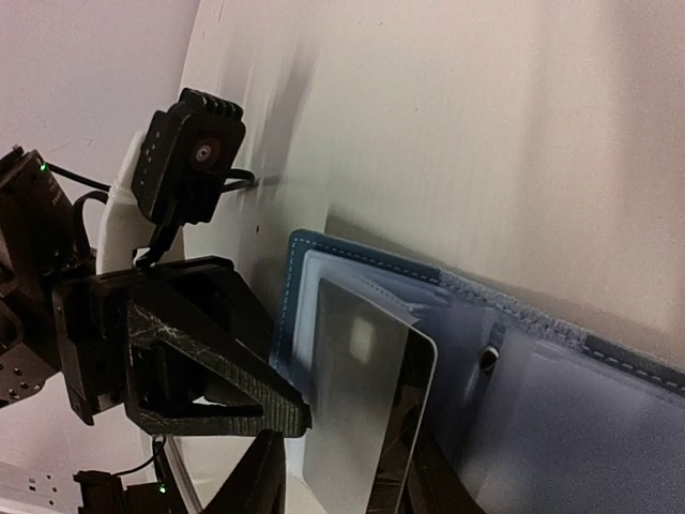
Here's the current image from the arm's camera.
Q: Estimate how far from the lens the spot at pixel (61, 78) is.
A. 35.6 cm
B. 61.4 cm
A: A.
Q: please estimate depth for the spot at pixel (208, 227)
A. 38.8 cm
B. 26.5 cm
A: B.
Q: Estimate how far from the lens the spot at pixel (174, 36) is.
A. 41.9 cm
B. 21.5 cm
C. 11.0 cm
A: A.
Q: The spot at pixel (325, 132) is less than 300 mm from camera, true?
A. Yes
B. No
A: A.
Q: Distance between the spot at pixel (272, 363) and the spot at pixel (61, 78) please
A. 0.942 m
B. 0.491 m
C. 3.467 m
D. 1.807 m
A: B.
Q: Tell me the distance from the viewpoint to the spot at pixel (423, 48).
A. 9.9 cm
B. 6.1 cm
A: A.
